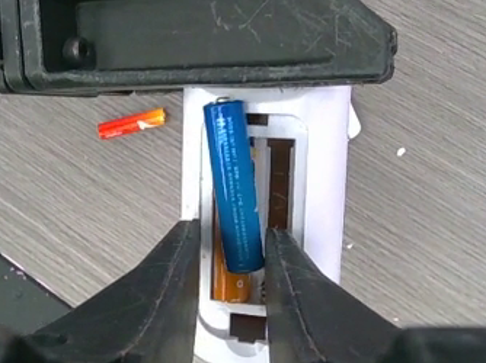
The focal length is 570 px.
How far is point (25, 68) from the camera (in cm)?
12.8
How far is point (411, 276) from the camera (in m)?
0.325
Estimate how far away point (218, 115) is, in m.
0.142
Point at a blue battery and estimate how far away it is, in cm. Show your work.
Location: (227, 127)
Opposite edges: (223, 101), (246, 272)
Apparent span = √((246 − 223)² + (272 − 101)²) = 173 px
Actual span ≈ 4.4 cm
Depth = focal length × actual span ÷ apparent span = 570 × 4.4 ÷ 173 = 14.5 cm
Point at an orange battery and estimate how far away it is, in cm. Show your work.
Location: (149, 119)
Opposite edges: (98, 132), (164, 116)
Apparent span = √((164 − 98)² + (132 − 116)²) = 68 px
Actual span ≈ 4.2 cm
Depth = focal length × actual span ÷ apparent span = 570 × 4.2 ÷ 68 = 35.2 cm
